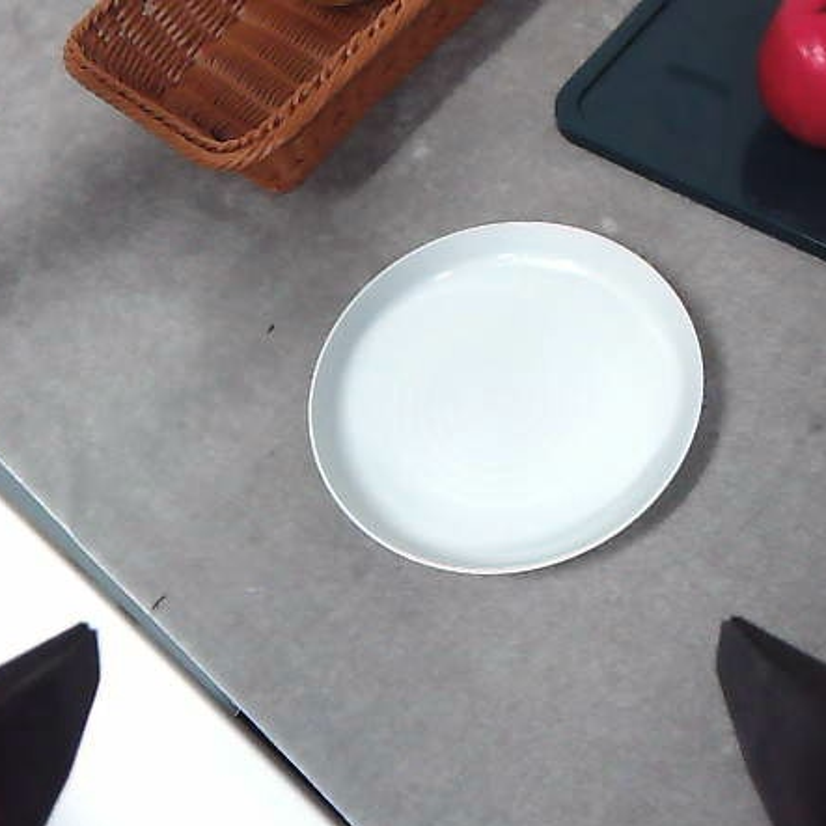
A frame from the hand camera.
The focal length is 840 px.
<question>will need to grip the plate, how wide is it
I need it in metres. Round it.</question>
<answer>0.19 meters</answer>
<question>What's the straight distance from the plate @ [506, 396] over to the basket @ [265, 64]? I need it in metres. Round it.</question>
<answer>0.30 meters</answer>
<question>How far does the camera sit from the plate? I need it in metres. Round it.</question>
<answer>0.41 meters</answer>
